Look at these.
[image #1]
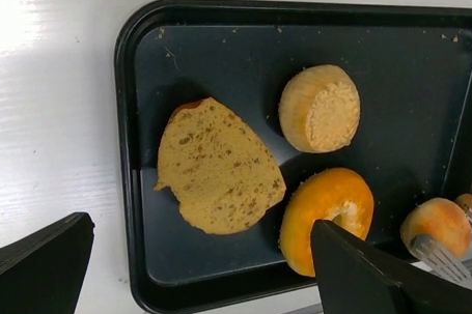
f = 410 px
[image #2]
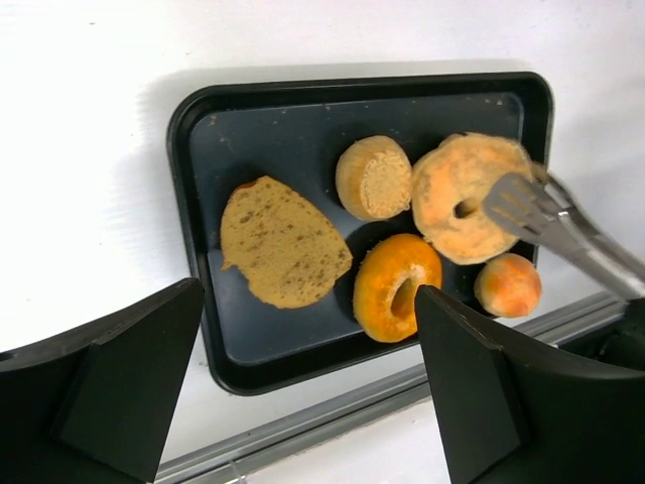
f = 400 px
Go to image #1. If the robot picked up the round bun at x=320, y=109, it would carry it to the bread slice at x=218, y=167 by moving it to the left in the frame.
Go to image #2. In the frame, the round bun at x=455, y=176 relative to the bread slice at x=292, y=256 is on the right.
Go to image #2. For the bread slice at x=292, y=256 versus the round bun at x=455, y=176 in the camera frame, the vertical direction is down.
